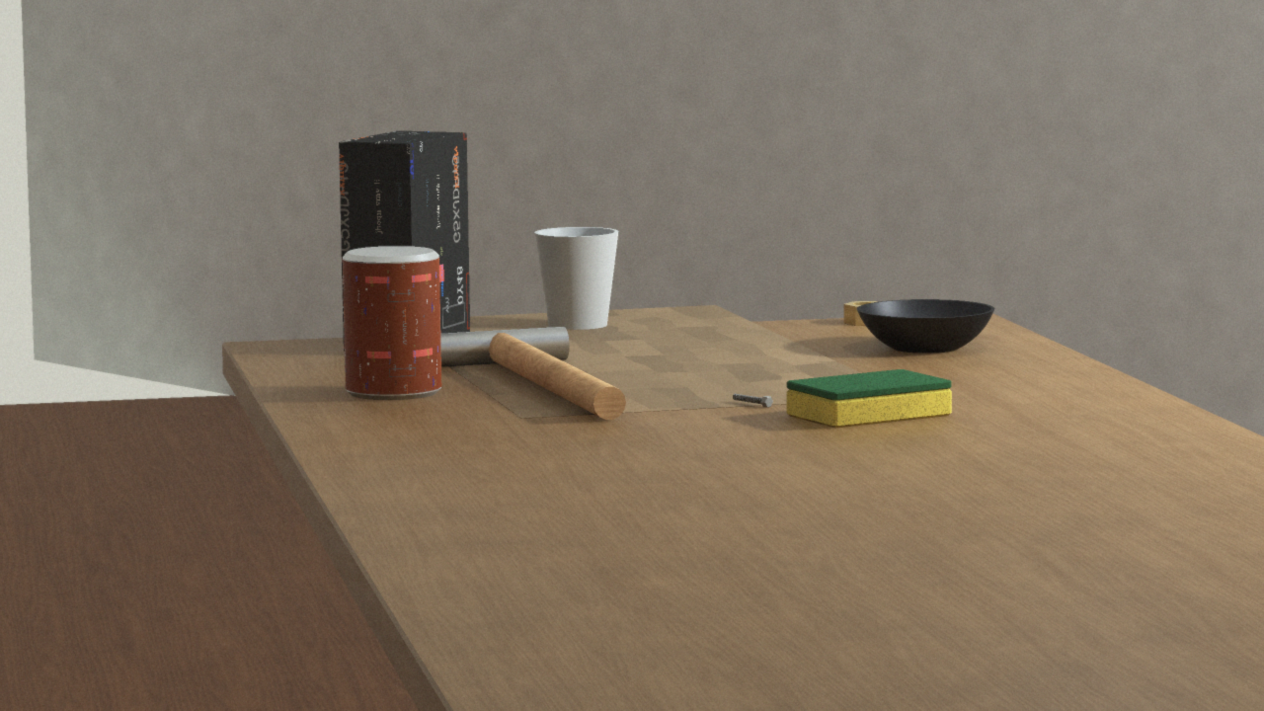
The cup at [577, 275] has a depth from the camera of 3.11 meters.
The distance of the cup at [577, 275] from the sponge at [868, 398] is about 0.54 meters.
Straight-line distance, the hammer at [535, 363] to the bowl at [925, 323]: 0.34 meters.
Measured from the camera, the sponge at [868, 398] is 2.63 meters away.
The estimated depth of the hammer at [535, 363] from the camera is 2.80 meters.
